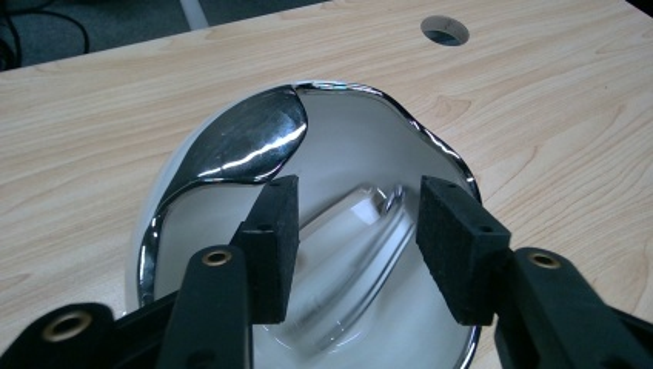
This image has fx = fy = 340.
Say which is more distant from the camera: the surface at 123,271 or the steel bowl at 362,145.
surface at 123,271
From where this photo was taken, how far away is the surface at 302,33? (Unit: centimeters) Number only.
31
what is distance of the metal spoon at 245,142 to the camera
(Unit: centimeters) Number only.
10
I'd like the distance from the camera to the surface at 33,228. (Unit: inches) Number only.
8
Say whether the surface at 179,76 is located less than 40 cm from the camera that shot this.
Yes.
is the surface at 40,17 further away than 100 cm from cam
Yes.
